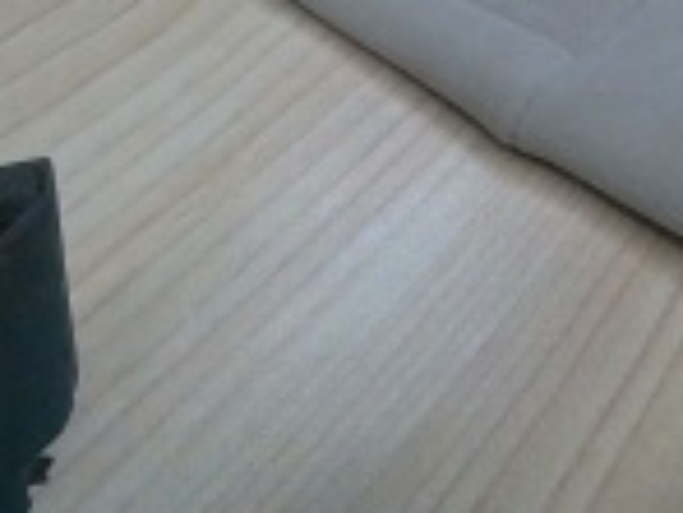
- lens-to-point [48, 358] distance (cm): 8.5
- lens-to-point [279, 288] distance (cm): 14.4
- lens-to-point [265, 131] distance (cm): 16.1
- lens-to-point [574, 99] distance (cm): 15.9
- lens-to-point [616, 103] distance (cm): 15.8
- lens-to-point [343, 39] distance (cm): 17.4
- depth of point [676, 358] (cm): 13.4
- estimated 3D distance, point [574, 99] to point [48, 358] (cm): 10.2
